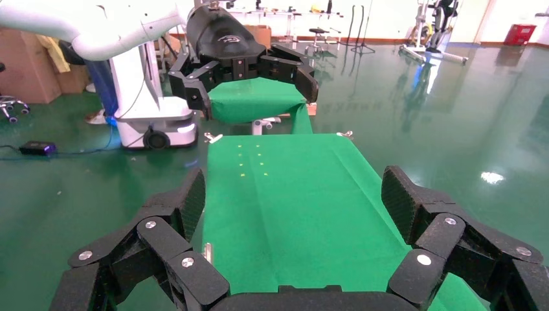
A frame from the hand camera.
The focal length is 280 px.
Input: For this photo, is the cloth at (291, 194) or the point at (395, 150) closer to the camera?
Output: Between the cloth at (291, 194) and the point at (395, 150), the one that comes first in depth is the cloth at (291, 194).
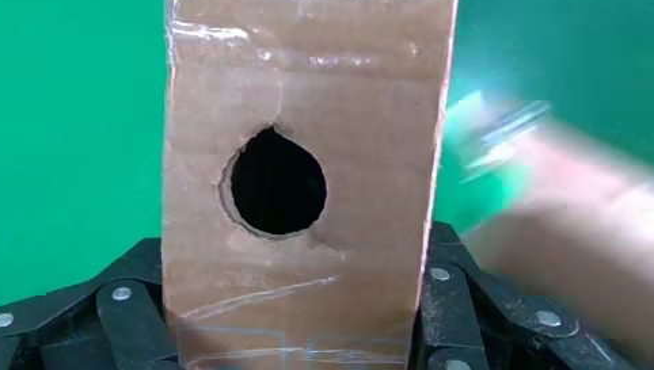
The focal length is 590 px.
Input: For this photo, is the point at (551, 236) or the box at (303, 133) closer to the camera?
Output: Between the point at (551, 236) and the box at (303, 133), the one that comes first in depth is the box at (303, 133).
